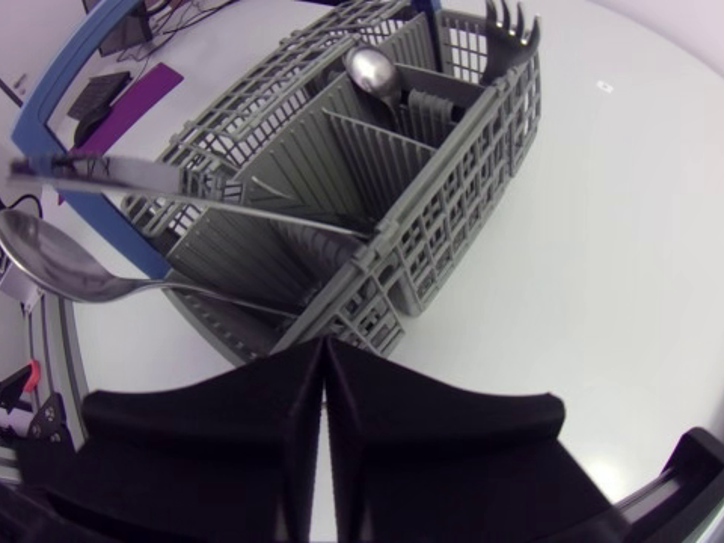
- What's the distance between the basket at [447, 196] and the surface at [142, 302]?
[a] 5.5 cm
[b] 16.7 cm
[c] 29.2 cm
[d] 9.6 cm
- c
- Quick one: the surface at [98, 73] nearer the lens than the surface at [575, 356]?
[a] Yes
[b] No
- b
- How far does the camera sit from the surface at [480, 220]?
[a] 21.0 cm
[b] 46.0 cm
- a
